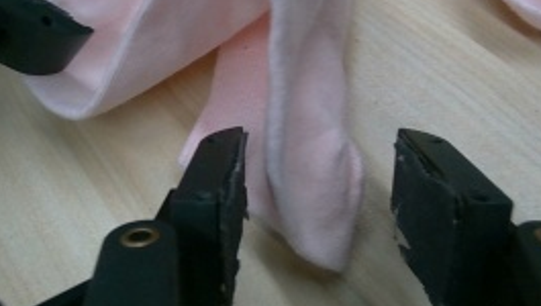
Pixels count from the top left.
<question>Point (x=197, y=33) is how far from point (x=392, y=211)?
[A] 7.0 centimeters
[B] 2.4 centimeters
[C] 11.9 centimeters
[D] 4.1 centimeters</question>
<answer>A</answer>
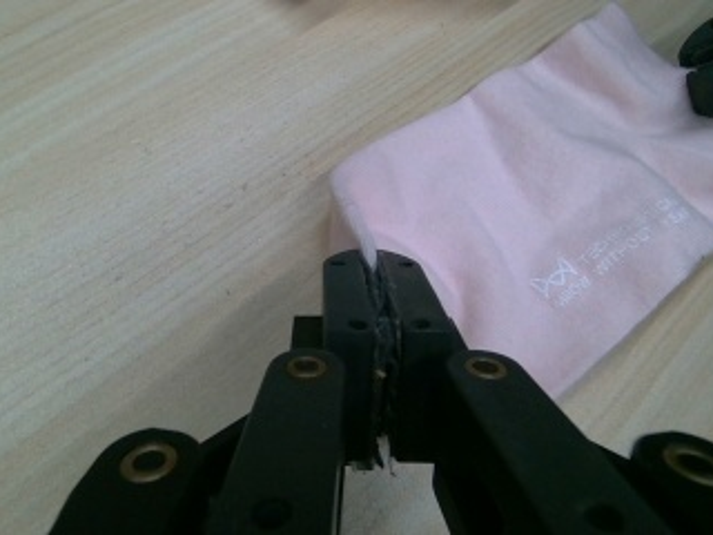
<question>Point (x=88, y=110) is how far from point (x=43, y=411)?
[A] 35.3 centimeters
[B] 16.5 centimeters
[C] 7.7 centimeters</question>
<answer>C</answer>
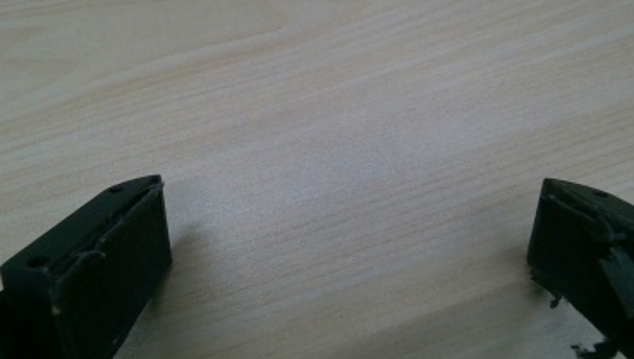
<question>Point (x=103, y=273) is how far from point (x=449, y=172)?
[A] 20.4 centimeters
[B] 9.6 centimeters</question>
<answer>B</answer>
